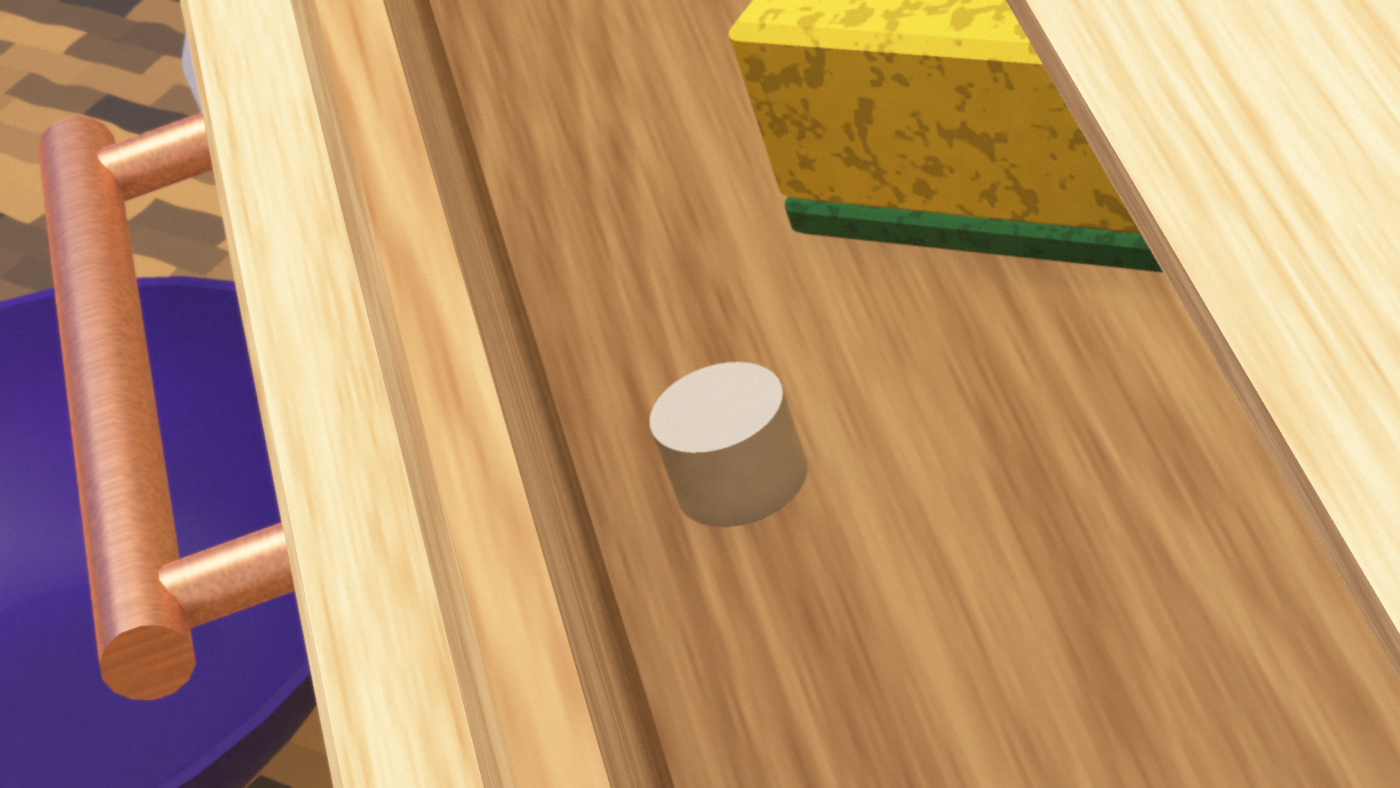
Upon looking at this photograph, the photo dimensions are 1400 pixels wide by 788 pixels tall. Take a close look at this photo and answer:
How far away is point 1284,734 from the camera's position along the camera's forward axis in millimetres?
445

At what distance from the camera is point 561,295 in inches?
21.98

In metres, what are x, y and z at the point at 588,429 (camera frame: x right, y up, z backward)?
(-0.016, -0.005, -0.530)

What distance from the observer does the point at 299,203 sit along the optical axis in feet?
1.203

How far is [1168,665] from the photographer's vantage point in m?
0.459

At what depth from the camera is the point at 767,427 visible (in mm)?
497

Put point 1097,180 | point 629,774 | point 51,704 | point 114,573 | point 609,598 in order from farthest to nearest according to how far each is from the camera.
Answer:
1. point 51,704
2. point 1097,180
3. point 609,598
4. point 114,573
5. point 629,774

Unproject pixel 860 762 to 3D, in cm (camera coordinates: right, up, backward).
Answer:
(2.0, -4.7, -46.1)

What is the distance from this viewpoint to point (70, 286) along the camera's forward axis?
0.474 m

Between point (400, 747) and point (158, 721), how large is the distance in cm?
44.4

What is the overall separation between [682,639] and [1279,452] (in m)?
0.208

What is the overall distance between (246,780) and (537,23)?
15.7 cm

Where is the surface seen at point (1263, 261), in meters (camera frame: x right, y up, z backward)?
(0.047, 0.011, -0.301)

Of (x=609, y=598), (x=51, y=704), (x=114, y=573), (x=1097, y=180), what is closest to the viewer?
(x=114, y=573)

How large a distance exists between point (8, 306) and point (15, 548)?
0.172 feet

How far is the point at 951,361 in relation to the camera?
0.519m

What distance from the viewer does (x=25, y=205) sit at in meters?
0.909

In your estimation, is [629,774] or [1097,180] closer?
[629,774]

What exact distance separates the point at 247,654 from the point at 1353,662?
338mm

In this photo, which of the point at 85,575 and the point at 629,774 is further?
the point at 85,575

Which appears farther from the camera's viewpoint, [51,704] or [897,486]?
[51,704]

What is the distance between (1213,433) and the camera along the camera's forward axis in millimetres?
492

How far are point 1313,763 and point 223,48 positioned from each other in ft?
0.513
